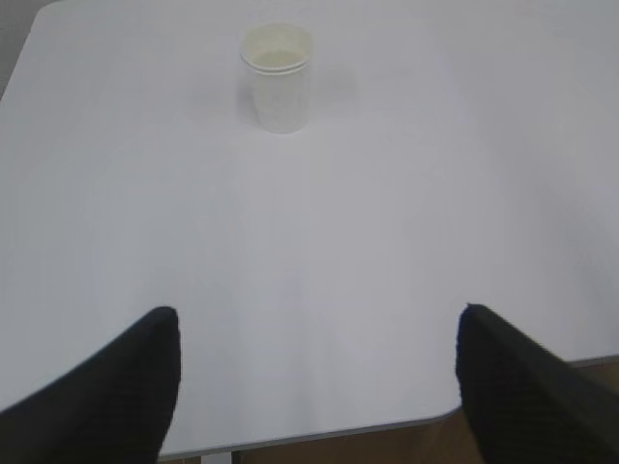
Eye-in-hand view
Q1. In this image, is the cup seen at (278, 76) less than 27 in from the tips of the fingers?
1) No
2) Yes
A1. 2) Yes

